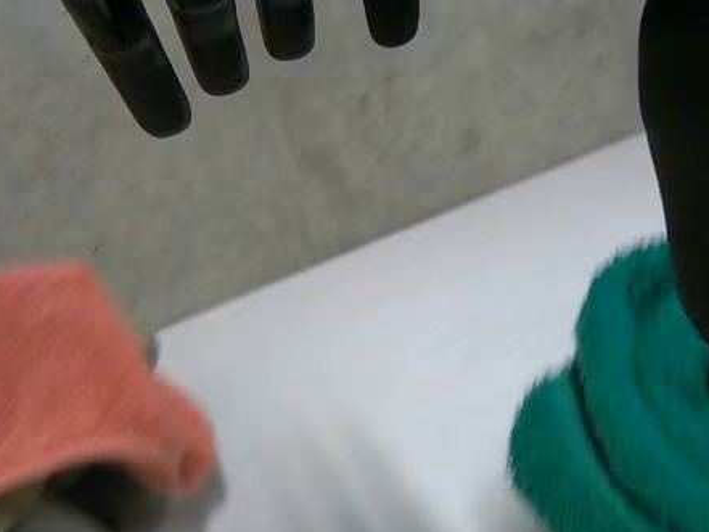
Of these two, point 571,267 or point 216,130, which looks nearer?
point 571,267

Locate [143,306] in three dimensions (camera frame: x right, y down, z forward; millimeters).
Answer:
(-214, 41, 664)

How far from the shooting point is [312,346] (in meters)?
0.501

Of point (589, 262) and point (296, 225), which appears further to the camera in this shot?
point (296, 225)

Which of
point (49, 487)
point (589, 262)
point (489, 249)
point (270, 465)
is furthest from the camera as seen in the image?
point (489, 249)

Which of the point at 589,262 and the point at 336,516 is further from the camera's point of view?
the point at 589,262

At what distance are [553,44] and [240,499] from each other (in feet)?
2.066

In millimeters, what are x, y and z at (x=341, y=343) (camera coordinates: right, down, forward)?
(-9, 59, 490)

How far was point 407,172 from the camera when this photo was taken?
2.357ft

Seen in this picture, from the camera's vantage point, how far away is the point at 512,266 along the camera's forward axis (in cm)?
52.4

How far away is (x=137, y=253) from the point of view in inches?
25.59

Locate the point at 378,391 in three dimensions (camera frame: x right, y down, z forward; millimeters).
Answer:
(16, 80, 404)

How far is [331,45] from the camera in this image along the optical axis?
66.0 cm

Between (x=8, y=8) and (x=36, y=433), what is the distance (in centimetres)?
44.7

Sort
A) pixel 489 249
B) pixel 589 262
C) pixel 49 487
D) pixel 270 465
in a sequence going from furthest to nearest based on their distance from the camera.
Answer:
1. pixel 489 249
2. pixel 589 262
3. pixel 270 465
4. pixel 49 487

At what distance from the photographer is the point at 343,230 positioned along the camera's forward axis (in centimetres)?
71.1

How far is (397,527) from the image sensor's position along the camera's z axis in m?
0.288

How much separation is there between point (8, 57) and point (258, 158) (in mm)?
234

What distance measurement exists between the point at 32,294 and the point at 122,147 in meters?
0.340

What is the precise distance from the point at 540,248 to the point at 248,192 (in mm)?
308

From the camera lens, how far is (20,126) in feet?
1.948

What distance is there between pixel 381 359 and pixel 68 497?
210 millimetres

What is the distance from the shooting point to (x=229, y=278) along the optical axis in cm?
68.4
